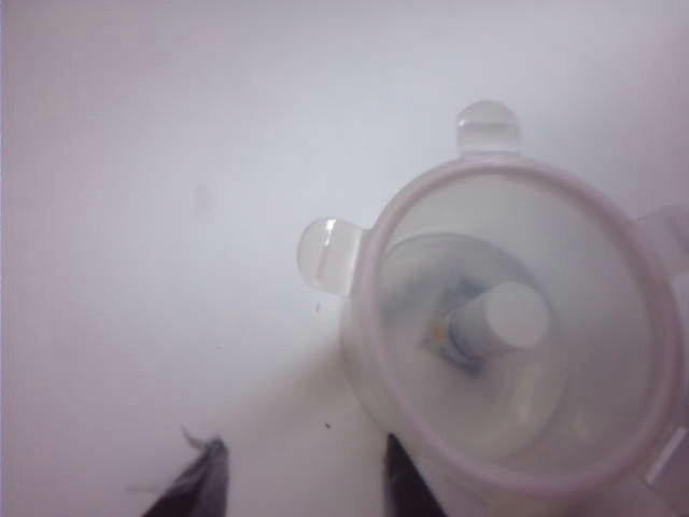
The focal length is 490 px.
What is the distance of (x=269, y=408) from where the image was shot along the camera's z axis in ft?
0.848

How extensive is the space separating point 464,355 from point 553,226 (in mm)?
89

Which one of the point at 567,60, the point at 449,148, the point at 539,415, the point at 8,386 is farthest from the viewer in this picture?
the point at 567,60

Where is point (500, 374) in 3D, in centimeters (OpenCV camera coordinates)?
(8.7, 6.8, 29.1)

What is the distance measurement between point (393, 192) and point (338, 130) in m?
0.056

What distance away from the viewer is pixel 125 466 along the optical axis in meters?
0.236

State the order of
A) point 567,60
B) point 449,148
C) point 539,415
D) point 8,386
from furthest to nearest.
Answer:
point 567,60, point 449,148, point 539,415, point 8,386

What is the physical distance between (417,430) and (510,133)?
0.798 feet

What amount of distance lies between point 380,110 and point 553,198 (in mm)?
138

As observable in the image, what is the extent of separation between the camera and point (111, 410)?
0.243 meters

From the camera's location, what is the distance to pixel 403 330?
0.288 m

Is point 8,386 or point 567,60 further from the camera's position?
point 567,60

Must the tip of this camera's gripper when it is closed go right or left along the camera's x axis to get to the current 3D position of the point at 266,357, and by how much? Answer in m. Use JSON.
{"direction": "left", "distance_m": 0.038}

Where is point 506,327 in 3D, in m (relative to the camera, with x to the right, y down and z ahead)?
(0.072, 0.032, 0.229)

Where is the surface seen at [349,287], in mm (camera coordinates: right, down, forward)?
(-3, 16, 286)

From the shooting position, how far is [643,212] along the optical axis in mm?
353

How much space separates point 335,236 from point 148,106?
141 mm

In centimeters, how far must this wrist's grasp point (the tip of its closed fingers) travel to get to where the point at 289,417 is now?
17.2

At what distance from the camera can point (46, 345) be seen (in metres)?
0.247

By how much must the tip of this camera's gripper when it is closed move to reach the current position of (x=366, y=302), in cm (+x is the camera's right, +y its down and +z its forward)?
(1.5, -2.0, 11.7)

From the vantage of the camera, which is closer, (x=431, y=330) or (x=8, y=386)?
(x=8, y=386)

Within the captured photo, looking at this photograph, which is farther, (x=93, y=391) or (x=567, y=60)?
(x=567, y=60)

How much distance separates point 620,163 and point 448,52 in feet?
0.500

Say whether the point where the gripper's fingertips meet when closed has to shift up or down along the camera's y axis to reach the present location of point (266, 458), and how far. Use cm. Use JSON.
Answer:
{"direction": "down", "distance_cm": 6.3}

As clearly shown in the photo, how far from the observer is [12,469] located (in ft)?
0.742

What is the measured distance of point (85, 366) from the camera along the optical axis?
0.247m

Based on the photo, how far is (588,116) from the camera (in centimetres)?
37.3
